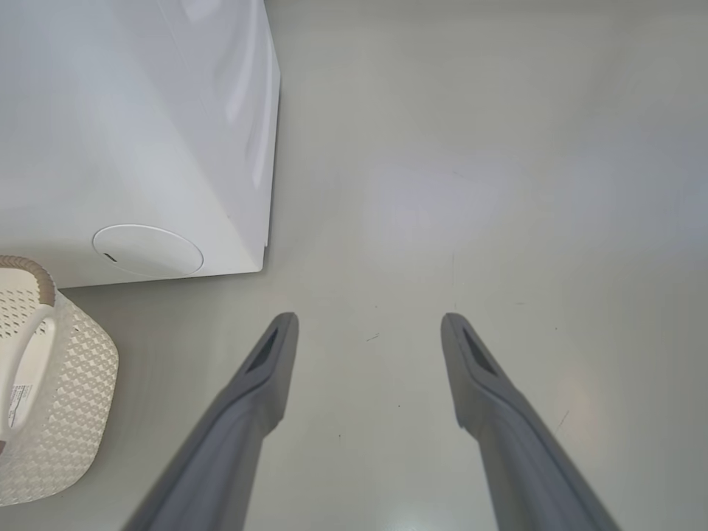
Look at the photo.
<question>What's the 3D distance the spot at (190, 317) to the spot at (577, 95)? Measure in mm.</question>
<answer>Approx. 698 millimeters</answer>
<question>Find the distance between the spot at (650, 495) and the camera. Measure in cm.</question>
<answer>Approx. 31.1 centimeters</answer>
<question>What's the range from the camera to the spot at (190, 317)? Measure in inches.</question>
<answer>Approx. 17.7 inches</answer>
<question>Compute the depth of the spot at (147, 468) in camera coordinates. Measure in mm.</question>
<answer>Approx. 366 millimeters</answer>
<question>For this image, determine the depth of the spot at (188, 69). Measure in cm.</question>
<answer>Approx. 28.1 centimeters</answer>
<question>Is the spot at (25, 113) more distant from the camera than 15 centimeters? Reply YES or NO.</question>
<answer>YES</answer>
